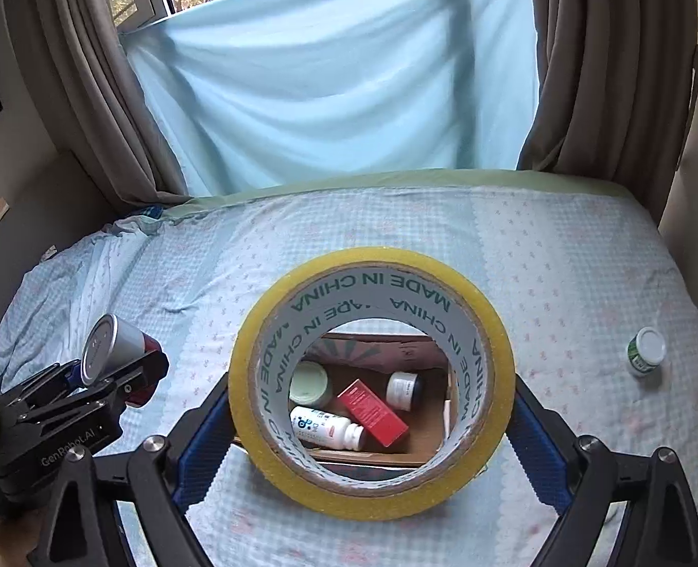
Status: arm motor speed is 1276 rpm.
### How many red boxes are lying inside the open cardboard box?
One

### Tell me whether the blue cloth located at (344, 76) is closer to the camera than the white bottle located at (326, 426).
No.

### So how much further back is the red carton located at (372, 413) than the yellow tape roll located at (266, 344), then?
That's about 29.3 centimetres.

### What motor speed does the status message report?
The reported motor speed is 1276 rpm.

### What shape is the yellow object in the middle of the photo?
It is a round ring with a hole in the middle.

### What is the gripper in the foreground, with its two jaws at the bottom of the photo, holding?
A roll of tape

